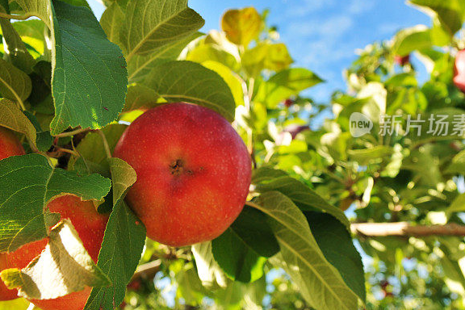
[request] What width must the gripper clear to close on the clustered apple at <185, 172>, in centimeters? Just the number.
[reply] 7.6
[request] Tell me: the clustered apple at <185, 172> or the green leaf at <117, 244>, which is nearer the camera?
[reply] green leaf
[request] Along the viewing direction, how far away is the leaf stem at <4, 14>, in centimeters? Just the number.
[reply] 29.9
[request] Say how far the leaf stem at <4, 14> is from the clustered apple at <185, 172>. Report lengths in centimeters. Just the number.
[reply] 13.6
